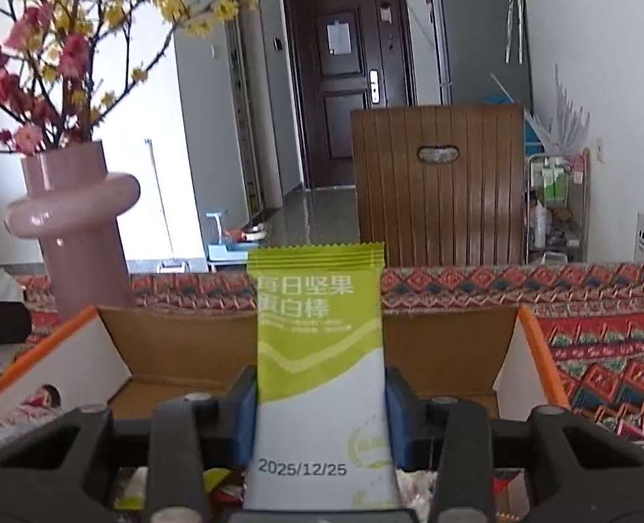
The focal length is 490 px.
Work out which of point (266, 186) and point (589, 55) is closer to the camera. point (589, 55)
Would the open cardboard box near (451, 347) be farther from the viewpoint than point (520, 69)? no
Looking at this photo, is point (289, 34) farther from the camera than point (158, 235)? yes
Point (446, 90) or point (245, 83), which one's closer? point (446, 90)
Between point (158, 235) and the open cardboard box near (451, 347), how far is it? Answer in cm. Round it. 287cm
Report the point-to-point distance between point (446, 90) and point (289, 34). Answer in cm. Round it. 226cm
